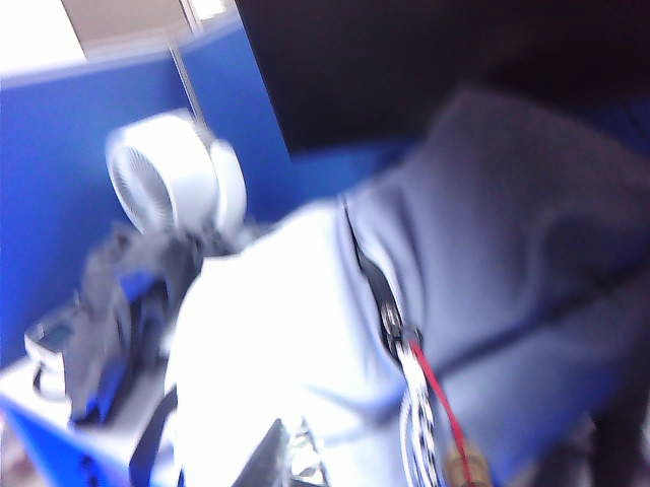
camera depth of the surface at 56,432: 59.5 cm.
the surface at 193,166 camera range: 81.5 cm.
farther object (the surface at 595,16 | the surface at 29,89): The surface at 29,89.
